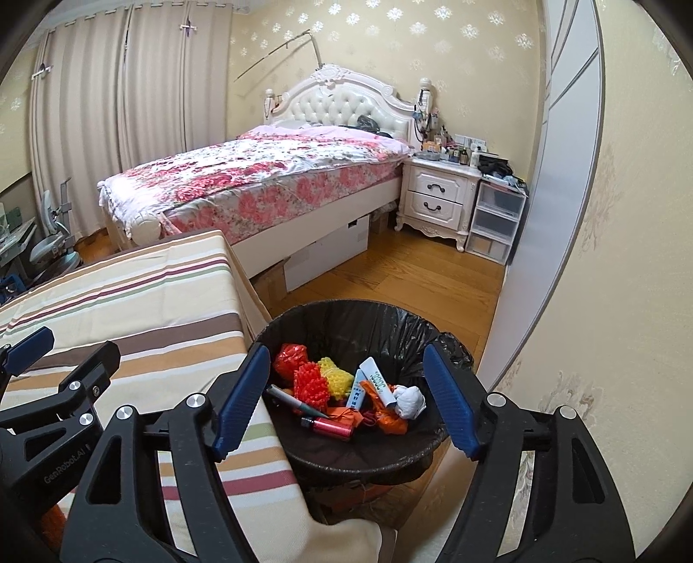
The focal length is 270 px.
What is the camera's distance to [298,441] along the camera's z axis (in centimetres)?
25.4

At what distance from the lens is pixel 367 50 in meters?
1.711

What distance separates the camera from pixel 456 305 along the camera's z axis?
1.286 meters

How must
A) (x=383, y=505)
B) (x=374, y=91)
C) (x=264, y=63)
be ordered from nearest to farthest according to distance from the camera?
(x=383, y=505) → (x=374, y=91) → (x=264, y=63)

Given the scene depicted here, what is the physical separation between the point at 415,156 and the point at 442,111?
0.528m

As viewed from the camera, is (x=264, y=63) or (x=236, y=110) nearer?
(x=264, y=63)

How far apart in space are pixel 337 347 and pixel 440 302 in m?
1.015

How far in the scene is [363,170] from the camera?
1.347 meters

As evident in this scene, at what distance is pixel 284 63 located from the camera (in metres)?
2.170

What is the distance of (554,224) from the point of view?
461 millimetres

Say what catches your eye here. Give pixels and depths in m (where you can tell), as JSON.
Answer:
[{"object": "black-lined trash bin", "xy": [346, 320], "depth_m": 0.417}, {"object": "wardrobe door", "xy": [545, 208]}, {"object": "white-and-teal tube", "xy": [379, 380], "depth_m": 0.338}, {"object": "white wad", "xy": [409, 400], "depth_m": 0.303}, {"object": "red can", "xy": [331, 428], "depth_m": 0.299}]

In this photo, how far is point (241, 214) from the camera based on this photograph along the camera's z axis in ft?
2.790

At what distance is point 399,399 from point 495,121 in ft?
6.821

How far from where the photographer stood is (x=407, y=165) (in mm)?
1664

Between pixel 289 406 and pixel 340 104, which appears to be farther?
pixel 340 104

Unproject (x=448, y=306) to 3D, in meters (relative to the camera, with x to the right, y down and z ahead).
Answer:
(0.512, 0.135, 1.278)

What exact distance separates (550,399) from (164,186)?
1079 millimetres

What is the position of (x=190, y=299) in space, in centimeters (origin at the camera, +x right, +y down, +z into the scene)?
(-19.3, 2.4, 28.9)
